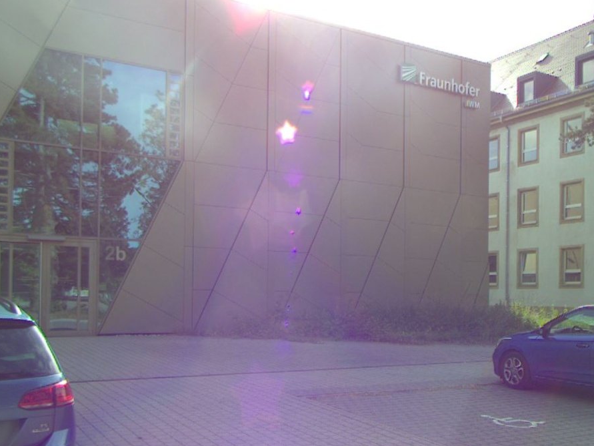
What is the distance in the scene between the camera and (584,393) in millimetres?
10224

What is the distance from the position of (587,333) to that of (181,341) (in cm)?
926

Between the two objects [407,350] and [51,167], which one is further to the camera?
[51,167]

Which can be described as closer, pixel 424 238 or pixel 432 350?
pixel 432 350

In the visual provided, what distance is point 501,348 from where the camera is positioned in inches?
448

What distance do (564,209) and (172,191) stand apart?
2616 centimetres

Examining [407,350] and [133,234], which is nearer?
[407,350]

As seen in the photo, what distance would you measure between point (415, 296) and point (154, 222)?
8212 mm

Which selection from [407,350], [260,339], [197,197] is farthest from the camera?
[197,197]

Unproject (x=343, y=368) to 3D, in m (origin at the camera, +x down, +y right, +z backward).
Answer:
(2.57, 0.86, -11.94)

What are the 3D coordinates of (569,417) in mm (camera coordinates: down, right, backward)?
(2408, 3505, -8314)

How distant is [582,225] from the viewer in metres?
35.4

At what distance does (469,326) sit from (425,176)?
21.0ft

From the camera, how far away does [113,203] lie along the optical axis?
147ft

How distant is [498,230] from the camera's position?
40.4 m

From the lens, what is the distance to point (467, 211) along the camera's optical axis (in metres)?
25.4

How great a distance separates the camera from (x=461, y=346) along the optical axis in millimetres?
16451

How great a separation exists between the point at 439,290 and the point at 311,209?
6.18m

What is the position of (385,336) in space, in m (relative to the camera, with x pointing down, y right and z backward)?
(3.06, 2.48, -18.14)

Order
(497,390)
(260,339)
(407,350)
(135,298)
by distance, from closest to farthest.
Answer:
(497,390) < (407,350) < (260,339) < (135,298)

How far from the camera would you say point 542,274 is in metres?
37.4

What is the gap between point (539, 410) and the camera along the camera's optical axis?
8622 millimetres

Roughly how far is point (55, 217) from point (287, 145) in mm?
26919
